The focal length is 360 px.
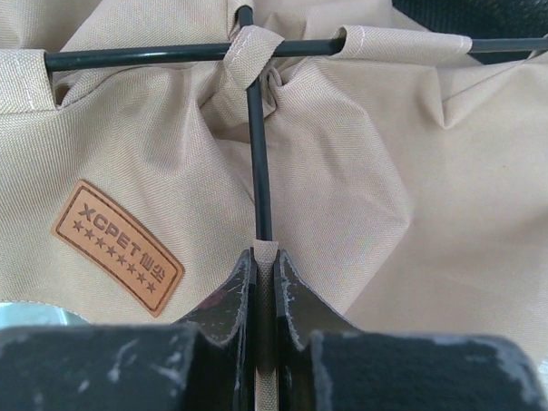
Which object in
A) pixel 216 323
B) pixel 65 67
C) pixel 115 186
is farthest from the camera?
pixel 115 186

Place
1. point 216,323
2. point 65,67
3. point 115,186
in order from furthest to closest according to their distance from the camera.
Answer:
point 115,186
point 65,67
point 216,323

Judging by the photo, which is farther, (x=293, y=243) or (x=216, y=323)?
(x=293, y=243)

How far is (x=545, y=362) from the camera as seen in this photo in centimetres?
19.9

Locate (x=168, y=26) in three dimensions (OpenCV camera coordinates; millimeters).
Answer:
(-43, -73, 145)

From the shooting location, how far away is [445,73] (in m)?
0.182

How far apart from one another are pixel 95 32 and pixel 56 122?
0.130 feet

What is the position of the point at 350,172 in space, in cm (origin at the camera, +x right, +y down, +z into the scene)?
(3.5, -1.5, 16.4)

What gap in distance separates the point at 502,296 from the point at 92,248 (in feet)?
0.698

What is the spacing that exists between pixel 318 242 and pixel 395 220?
39 millimetres

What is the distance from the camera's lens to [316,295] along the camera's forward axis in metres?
0.096

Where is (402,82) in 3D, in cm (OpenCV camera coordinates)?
(6.2, -5.9, 16.9)

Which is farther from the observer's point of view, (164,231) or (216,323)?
(164,231)

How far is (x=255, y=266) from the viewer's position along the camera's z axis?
0.405 ft

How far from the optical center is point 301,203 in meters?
0.159

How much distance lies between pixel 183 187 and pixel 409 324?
14.1 cm

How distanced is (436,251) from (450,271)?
0.013m

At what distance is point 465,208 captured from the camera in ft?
0.650

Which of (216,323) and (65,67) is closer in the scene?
(216,323)

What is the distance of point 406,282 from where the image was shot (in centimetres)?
19.4

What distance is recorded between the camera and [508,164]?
0.197 meters

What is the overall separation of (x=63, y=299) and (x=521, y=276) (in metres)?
0.240

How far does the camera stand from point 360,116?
158mm
